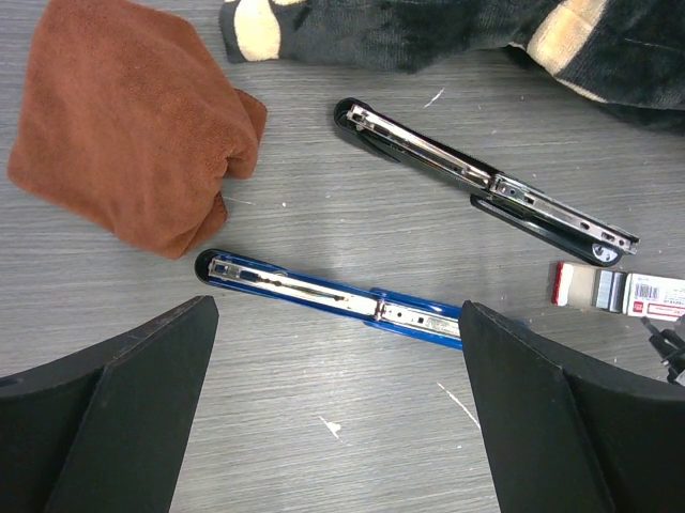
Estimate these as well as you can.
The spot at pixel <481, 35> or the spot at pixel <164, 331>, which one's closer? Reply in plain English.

The spot at pixel <164, 331> is in front.

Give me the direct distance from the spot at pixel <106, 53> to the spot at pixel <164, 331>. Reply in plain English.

Close to 22.2 centimeters.

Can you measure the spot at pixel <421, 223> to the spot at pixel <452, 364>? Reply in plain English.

About 12.5 centimeters, straight-line.

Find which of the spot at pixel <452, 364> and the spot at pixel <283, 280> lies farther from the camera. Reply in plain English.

The farther one is the spot at pixel <452, 364>.

